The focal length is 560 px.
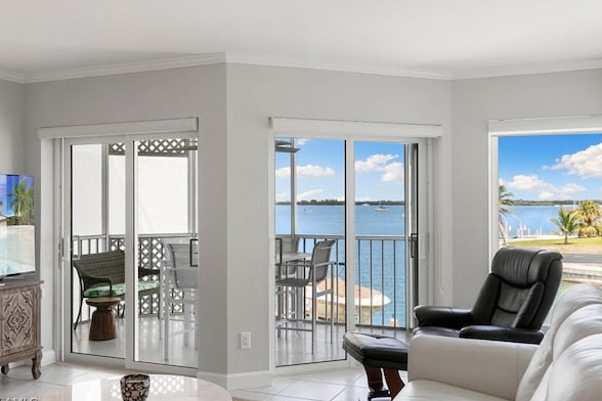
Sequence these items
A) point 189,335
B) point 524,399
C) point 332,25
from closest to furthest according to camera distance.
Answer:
1. point 524,399
2. point 332,25
3. point 189,335

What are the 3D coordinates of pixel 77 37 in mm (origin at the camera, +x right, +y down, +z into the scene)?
(-1565, -1142, 3859)

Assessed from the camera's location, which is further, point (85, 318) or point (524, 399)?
point (85, 318)

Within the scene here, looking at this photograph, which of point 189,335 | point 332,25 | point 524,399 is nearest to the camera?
point 524,399

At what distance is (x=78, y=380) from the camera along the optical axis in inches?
176

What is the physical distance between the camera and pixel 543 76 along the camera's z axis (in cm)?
464

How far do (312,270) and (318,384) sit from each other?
94 centimetres

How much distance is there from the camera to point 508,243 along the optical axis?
4898mm

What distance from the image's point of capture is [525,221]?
4.86 m

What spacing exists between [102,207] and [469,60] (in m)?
3.37

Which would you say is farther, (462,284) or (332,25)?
(462,284)

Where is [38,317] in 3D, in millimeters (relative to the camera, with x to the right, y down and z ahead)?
(-2182, 974, 4595)

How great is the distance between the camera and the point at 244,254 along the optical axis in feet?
14.3

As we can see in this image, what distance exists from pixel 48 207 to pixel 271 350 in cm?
241

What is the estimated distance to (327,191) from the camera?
4.78 m

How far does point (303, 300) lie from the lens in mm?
4751

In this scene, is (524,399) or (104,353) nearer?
(524,399)

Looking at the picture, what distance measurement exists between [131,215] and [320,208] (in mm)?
1620

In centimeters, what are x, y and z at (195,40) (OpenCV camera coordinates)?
(-76, -114, 394)

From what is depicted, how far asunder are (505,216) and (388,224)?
3.34 ft

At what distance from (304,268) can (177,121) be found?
1618 millimetres

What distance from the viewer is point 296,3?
324 centimetres

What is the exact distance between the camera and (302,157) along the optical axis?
15.5ft
